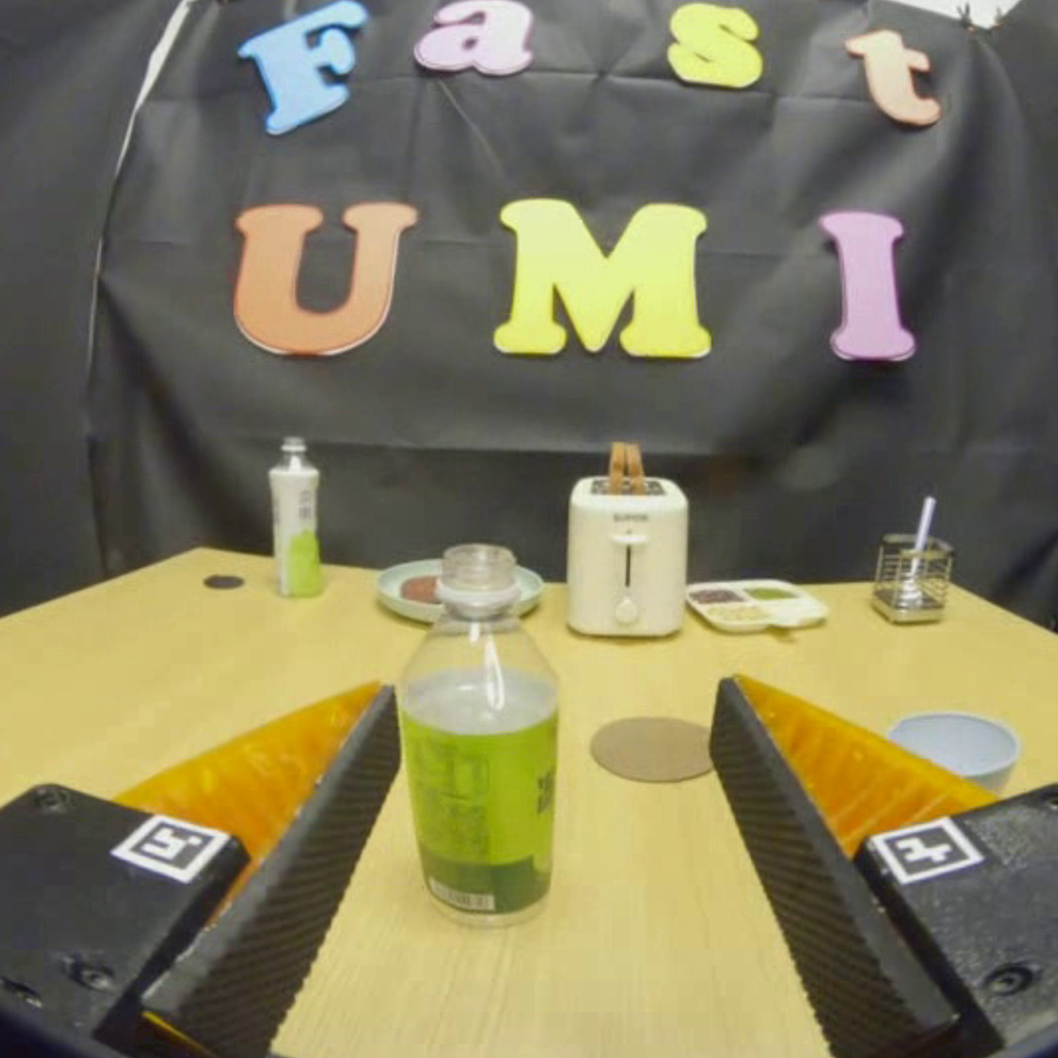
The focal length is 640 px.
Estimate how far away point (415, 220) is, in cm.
93.7
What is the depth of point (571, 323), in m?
0.937
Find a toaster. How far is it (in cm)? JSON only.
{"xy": [625, 528], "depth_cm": 61.1}
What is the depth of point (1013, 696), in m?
0.382
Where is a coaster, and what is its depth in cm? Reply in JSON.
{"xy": [652, 749], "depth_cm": 37.4}
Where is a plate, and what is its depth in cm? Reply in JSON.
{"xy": [397, 577], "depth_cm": 74.9}
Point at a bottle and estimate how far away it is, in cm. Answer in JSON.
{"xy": [476, 680], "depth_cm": 18.5}
